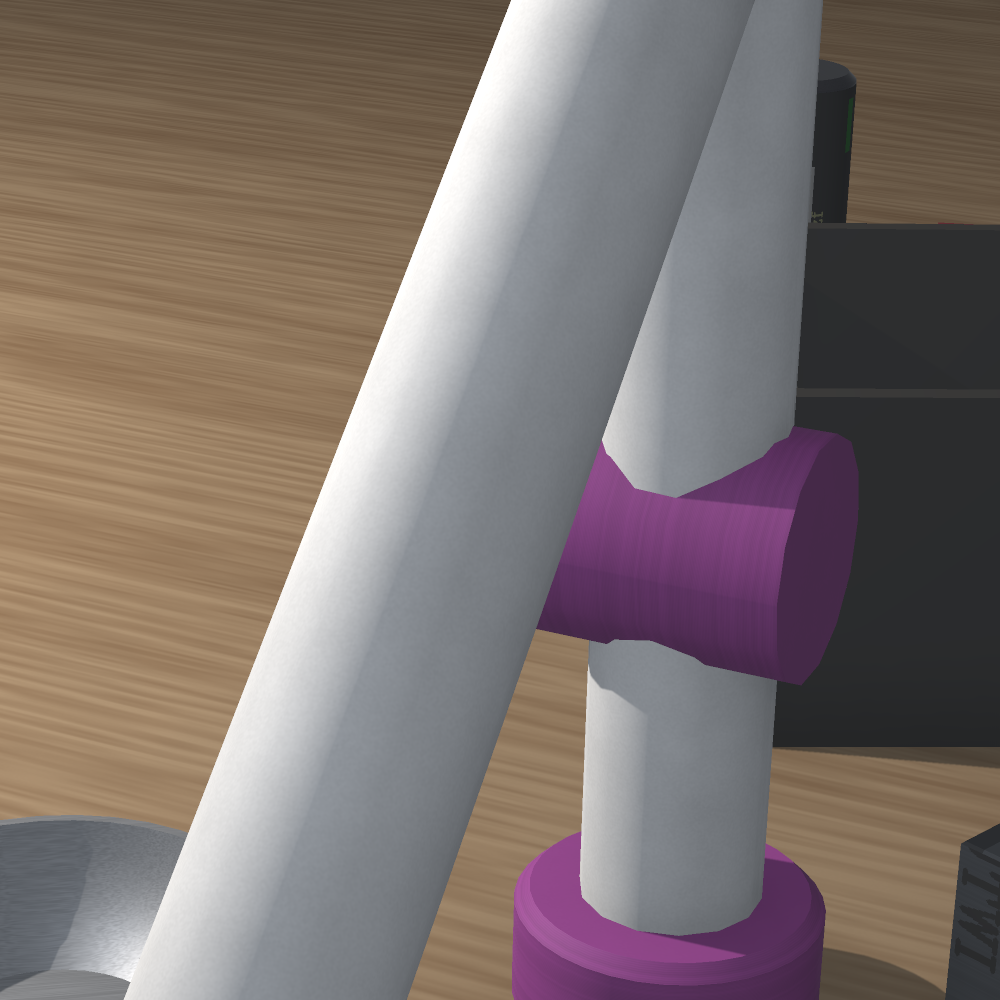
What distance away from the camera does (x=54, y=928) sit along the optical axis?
2.261 ft

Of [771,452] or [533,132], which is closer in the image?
[533,132]

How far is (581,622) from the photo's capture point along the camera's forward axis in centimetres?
62.5

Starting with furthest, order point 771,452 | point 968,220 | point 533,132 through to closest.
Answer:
1. point 968,220
2. point 771,452
3. point 533,132

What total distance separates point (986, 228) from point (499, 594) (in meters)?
0.54

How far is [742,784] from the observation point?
63.9cm

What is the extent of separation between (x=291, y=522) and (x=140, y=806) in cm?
23.3

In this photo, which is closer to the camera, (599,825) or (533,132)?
(533,132)

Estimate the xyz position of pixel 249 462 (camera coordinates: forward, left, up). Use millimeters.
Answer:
(1052, 104, 15)

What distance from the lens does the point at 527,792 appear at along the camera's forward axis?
79.1 centimetres

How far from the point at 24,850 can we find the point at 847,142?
0.66 metres

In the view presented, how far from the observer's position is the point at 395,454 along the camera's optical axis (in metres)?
0.48

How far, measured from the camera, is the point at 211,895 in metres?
0.45

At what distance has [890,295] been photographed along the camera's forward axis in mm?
970

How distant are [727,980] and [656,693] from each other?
2.98 inches

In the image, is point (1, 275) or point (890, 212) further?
point (890, 212)

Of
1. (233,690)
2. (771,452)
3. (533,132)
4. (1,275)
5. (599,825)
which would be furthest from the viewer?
(1,275)

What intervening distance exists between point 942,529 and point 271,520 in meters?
0.30

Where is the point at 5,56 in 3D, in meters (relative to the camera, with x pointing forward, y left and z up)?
(1.778, 0.346, 0.310)

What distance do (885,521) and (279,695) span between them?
14.56 inches

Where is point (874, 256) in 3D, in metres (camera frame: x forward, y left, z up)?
(0.964, -0.142, 0.092)

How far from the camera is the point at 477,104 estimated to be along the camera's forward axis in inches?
20.38

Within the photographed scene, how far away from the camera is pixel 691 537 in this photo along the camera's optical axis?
60.0 centimetres
